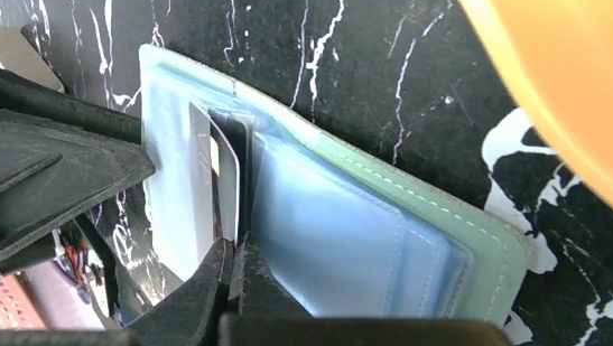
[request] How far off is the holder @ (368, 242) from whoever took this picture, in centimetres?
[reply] The camera is 12.5 cm from the holder @ (368, 242).
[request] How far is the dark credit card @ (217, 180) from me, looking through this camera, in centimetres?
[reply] About 16.5 cm from the camera.
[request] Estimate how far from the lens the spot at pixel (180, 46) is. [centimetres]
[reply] The depth is 18.0 cm.
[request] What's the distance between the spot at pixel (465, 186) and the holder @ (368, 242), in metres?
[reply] They're about 0.029 m apart.
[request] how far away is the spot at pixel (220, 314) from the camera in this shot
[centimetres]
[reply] That's 8.5 cm.
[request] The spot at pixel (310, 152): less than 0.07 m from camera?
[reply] Nope
